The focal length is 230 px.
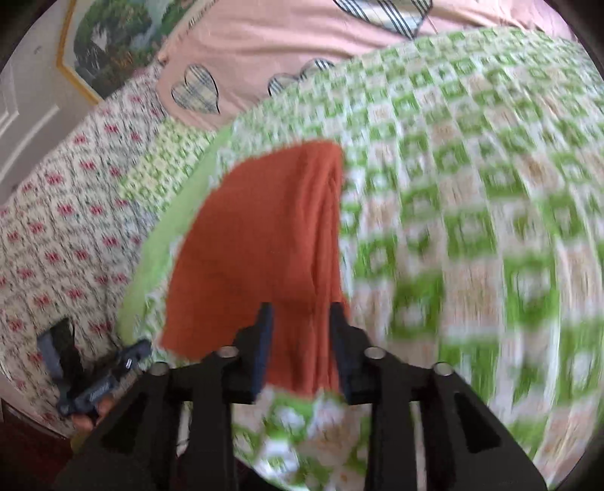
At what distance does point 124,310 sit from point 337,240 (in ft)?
1.754

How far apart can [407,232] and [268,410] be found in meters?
0.179

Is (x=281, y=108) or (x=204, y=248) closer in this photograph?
(x=204, y=248)

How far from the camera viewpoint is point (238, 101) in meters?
0.554

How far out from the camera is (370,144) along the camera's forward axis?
260 millimetres

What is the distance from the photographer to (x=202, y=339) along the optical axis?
0.198 meters

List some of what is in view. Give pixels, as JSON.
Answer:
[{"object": "floral quilt", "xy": [57, 227]}]

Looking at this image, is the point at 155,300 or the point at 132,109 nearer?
the point at 155,300

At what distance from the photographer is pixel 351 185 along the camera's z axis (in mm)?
242

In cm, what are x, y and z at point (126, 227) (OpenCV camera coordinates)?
(-54.1, -7.0, 58.1)

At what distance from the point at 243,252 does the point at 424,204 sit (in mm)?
166

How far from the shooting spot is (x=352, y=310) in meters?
0.170

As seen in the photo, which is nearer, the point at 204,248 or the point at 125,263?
the point at 204,248

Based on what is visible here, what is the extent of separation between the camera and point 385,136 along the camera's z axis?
0.252 metres

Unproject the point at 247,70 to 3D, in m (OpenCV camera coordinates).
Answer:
(-0.133, -0.455, 0.451)

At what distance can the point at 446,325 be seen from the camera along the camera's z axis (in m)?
0.108

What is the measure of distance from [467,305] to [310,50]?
557 mm

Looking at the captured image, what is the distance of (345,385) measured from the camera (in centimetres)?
6.9
